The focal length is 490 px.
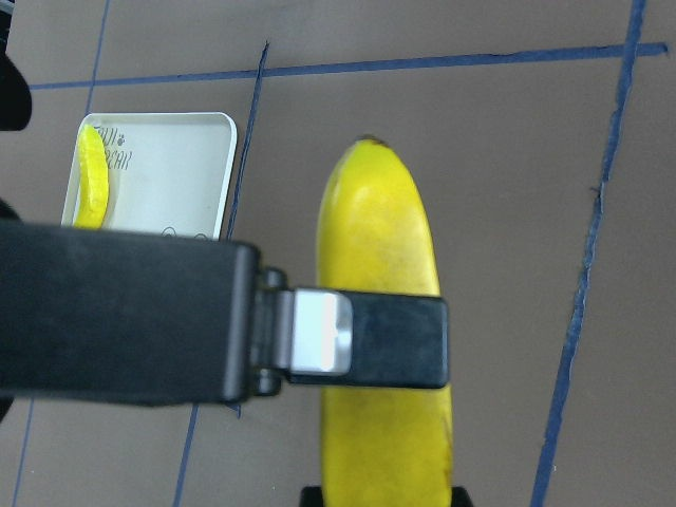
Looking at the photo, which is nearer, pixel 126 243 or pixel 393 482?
pixel 126 243

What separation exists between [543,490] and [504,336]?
0.121 metres

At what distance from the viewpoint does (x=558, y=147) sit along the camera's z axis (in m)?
0.398

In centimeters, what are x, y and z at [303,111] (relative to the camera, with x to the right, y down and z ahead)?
(-4.1, -16.0, 55.7)

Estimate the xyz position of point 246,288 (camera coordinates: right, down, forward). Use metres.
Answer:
(-0.020, 0.008, 0.105)

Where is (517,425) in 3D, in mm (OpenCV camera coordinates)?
(144, 140, 395)

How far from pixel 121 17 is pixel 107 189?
291mm

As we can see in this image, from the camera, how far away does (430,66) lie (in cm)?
47.1

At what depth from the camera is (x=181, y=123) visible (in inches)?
26.68

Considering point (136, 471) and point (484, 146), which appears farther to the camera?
point (136, 471)

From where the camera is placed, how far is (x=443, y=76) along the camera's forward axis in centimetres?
46.2

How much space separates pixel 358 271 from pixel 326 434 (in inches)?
1.77

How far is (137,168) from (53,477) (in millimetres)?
513

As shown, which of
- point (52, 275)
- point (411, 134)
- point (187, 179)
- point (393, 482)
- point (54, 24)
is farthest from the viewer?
point (54, 24)

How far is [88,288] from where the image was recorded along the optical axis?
0.098m

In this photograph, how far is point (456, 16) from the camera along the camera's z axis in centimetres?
46.1

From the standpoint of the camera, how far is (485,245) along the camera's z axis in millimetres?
424

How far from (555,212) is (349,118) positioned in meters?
0.233

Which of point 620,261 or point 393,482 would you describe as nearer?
point 393,482

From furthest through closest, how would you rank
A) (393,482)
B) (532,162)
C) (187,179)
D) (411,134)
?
(187,179) → (411,134) → (532,162) → (393,482)

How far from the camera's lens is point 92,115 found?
803mm

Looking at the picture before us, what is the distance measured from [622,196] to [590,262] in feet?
0.178

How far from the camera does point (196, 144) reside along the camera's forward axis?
655 mm
